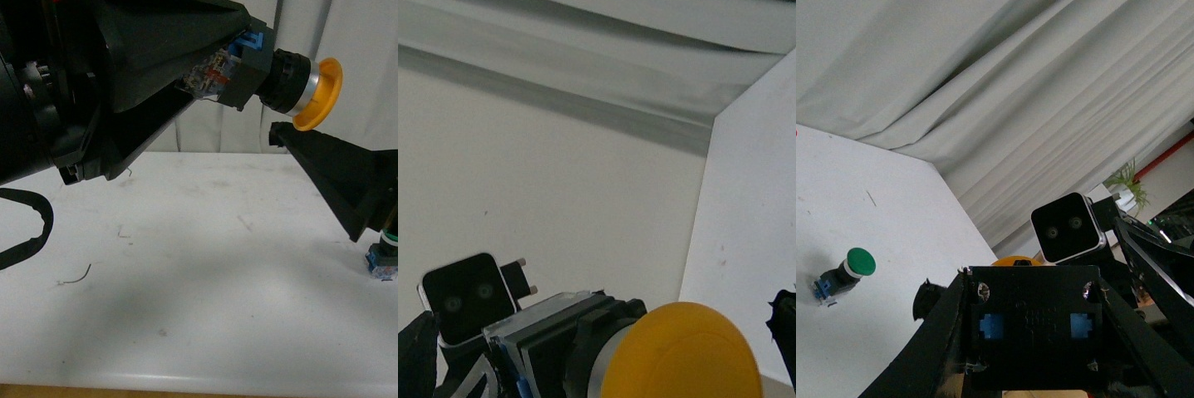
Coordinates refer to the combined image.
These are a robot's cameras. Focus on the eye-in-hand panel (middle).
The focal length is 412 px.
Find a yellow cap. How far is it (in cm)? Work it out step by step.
Pixel: (684, 391)
Edge pixels: (601, 382), (762, 382)
Apparent size = 762 - 601 = 161 px
Actual size: about 3.1 cm
Depth = focal length * actual size / apparent size = 412 * 3.1 / 161 = 7.9 cm
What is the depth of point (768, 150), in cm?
61.4
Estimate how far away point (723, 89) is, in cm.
73.1
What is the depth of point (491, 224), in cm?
79.5
